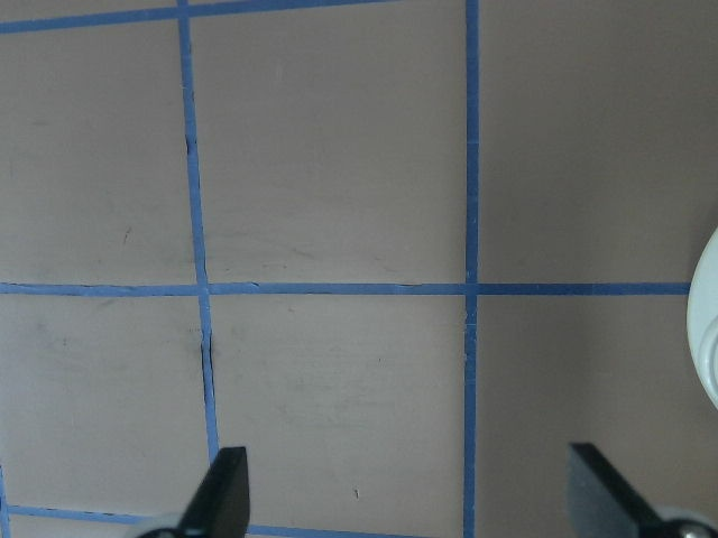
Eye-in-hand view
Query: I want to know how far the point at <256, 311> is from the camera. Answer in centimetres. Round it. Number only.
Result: 47
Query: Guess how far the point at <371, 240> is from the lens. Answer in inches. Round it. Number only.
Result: 18
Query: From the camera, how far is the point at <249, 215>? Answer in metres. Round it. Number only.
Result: 0.46
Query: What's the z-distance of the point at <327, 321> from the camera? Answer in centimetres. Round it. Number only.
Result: 47
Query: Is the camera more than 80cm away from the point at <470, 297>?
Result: no
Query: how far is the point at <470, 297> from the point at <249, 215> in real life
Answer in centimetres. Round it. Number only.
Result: 21
